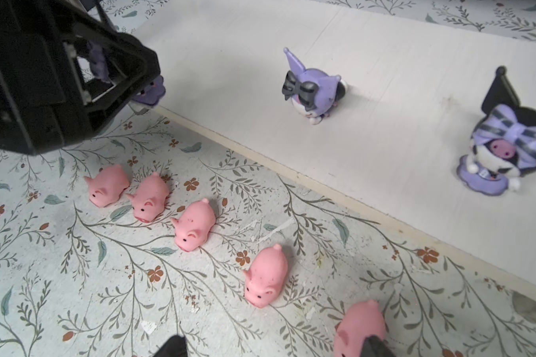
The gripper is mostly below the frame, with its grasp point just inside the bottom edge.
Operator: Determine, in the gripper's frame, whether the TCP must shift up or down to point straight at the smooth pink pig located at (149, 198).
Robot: It's down.
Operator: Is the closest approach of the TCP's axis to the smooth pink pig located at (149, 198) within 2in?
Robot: No.
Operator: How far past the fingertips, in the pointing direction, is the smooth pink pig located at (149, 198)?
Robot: Looks like 18.2cm.
